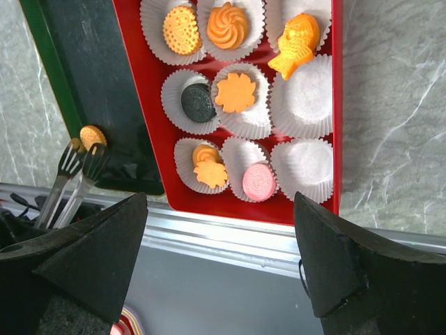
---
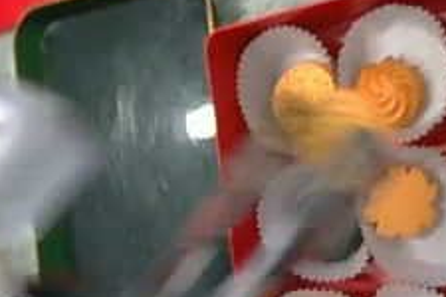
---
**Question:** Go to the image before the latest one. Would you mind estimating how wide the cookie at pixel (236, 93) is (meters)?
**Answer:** 0.039

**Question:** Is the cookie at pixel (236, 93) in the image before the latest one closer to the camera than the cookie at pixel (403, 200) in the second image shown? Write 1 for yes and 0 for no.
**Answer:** 1

